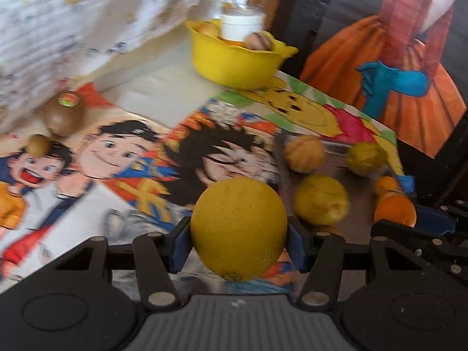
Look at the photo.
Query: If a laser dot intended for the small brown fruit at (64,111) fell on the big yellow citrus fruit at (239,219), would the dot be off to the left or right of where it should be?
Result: right
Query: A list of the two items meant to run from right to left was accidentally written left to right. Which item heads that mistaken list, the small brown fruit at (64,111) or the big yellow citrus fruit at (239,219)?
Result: the small brown fruit
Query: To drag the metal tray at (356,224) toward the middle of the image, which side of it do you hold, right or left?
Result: left
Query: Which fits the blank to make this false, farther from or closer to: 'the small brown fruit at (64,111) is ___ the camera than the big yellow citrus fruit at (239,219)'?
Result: closer to
